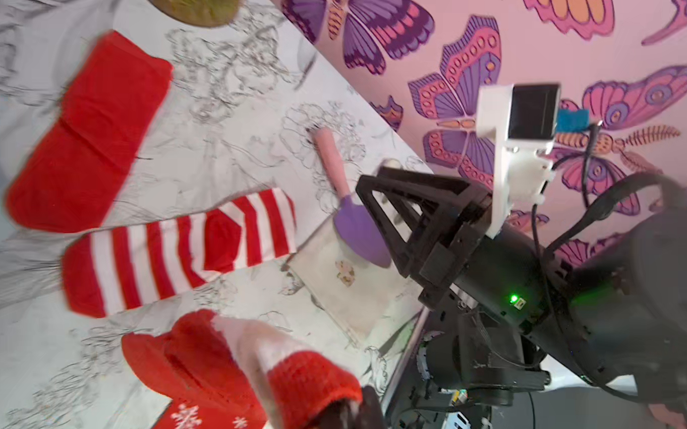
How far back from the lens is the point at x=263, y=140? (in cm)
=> Estimated at 46.4 centimeters.
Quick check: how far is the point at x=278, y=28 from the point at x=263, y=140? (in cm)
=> About 21.1 centimeters apart.
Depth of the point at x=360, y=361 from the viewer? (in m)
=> Approximately 0.412 meters.
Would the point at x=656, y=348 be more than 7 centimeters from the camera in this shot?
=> yes
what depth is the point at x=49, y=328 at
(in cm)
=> 29.7 centimeters.
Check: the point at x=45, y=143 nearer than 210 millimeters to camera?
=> no
